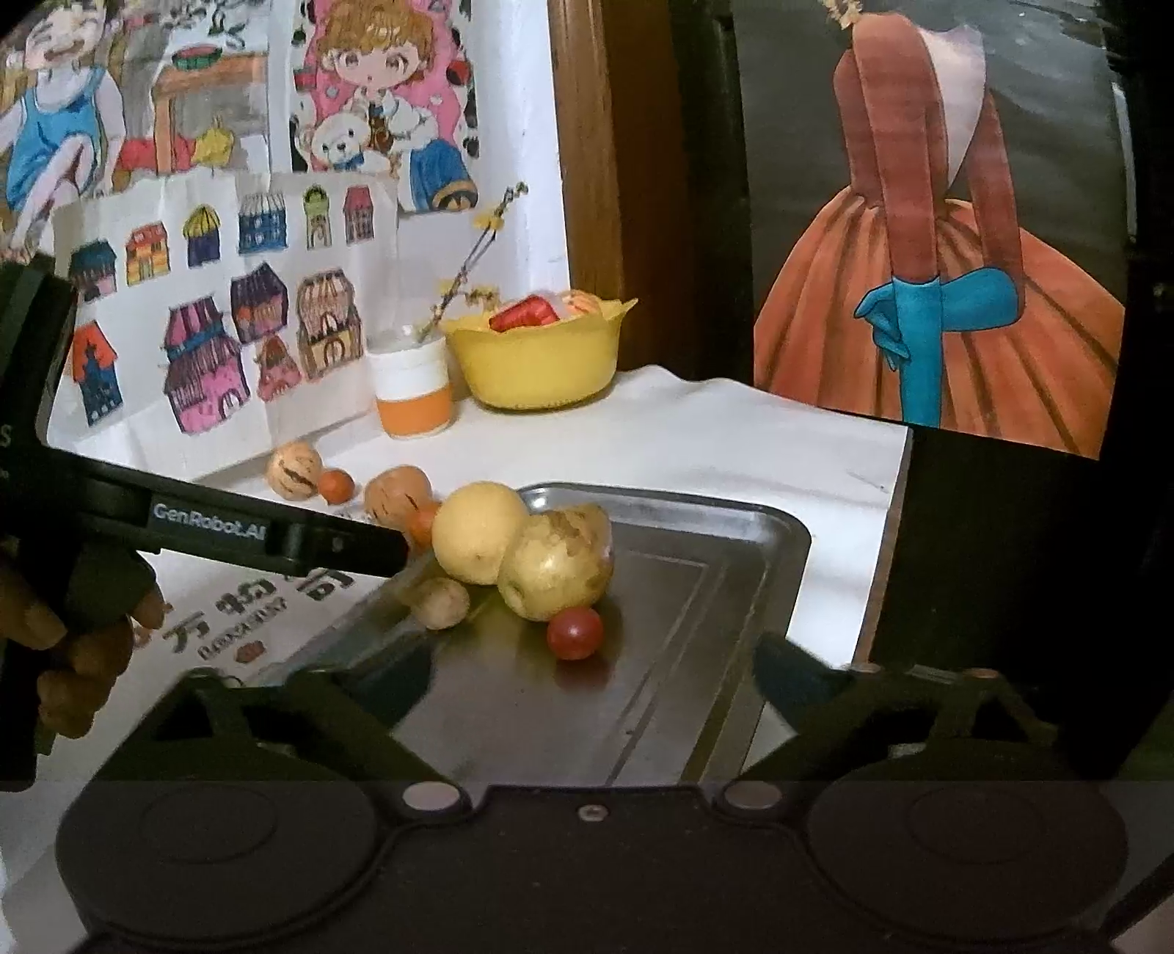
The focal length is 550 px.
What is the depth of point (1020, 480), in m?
0.645
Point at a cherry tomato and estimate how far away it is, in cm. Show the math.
Pixel: (574, 633)
Opposite edges: (547, 639), (604, 629)
Size in the image = sqrt((604 - 547)^2 + (639 - 629)^2) = 58 px
Real size: about 2.5 cm
Distance from the camera = focal length * real size / size in the image = 550 * 2.5 / 58 = 23.7 cm
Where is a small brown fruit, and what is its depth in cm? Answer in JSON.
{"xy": [441, 602], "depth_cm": 25.5}
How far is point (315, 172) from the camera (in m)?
0.404
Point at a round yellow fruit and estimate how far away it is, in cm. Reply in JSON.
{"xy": [479, 541], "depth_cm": 27.0}
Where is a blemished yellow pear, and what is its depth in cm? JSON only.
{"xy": [560, 566], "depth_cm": 23.9}
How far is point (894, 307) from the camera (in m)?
0.652
